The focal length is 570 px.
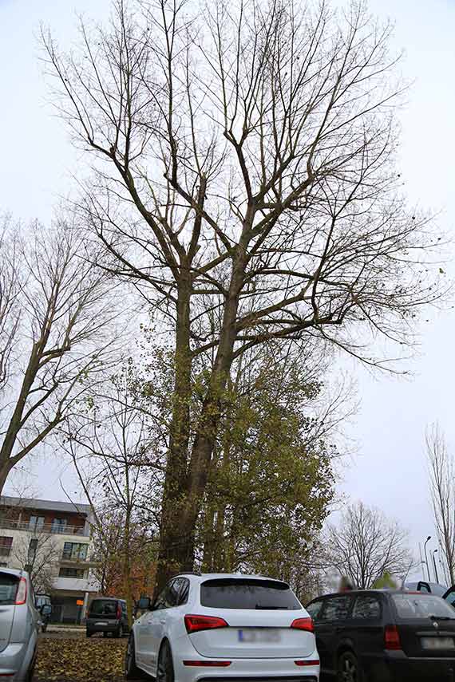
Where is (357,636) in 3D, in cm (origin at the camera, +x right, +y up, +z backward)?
(168, -381, -735)

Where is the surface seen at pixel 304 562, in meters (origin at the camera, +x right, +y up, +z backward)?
(1.76, -5.07, -13.00)

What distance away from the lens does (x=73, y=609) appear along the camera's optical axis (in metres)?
55.9

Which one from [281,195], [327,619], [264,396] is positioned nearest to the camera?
[327,619]

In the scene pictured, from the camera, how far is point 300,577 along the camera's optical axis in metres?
15.1

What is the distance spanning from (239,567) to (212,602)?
6.54 meters

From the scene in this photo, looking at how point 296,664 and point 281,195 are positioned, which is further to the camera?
point 281,195

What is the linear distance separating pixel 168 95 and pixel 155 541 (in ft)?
35.9

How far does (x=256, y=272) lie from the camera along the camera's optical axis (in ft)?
47.4

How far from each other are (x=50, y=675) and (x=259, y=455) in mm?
4921

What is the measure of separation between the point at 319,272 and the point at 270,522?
6.05 metres

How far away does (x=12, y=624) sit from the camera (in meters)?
5.62

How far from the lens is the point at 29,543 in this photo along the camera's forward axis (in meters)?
51.3

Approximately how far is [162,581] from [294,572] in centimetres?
512

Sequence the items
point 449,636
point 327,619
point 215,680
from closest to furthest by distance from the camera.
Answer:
point 215,680 < point 449,636 < point 327,619

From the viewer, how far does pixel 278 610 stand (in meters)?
5.79

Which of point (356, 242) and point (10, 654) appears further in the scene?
point (356, 242)

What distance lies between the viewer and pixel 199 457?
11.6 metres

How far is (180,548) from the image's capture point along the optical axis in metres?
11.2

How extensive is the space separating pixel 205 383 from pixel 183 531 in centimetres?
296

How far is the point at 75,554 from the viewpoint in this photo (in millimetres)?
58000

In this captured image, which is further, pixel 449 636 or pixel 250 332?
pixel 250 332

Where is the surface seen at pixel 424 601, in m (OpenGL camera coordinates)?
(2.51, -3.32, -7.26)
